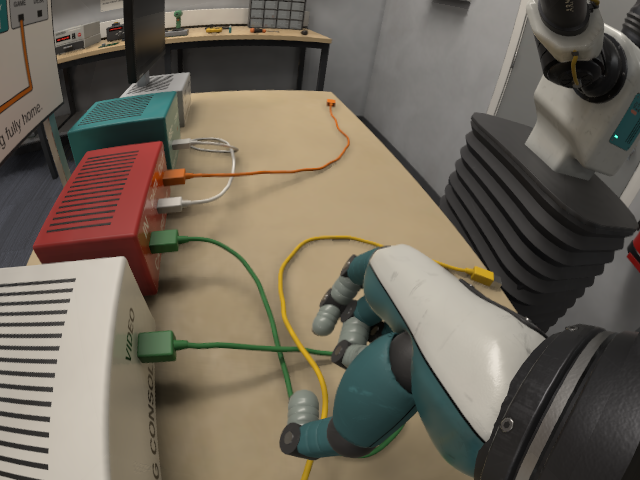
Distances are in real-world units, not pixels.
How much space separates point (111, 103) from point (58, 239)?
0.305 m

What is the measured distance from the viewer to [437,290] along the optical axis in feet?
0.319

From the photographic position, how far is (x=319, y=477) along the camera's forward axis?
0.181 m

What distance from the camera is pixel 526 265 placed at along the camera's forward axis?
0.475 metres

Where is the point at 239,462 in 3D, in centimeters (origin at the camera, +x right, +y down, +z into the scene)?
(-5.8, 16.0, 18.2)

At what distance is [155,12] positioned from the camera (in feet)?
1.507

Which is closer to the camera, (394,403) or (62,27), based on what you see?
(394,403)

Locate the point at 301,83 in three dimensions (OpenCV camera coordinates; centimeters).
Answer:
(-15.5, -131.2, 241.3)

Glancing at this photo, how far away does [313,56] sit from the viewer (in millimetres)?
2322

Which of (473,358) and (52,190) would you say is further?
(52,190)

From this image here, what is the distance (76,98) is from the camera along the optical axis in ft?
6.203

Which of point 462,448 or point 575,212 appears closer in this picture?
point 462,448

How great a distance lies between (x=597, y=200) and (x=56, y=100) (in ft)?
2.944

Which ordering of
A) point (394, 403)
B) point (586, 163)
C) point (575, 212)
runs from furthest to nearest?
point (586, 163)
point (575, 212)
point (394, 403)

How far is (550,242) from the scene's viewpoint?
43.1cm

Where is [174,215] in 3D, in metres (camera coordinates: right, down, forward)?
(-0.183, -0.031, 0.365)

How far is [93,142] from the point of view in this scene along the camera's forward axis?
1.109ft

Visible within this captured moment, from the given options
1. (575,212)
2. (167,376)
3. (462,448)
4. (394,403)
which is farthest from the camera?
(575,212)

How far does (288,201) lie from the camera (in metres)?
0.414

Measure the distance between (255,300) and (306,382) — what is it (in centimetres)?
9.4

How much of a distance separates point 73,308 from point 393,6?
2779 millimetres

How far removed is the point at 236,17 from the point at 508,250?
7.882 ft

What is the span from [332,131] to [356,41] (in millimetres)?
2266
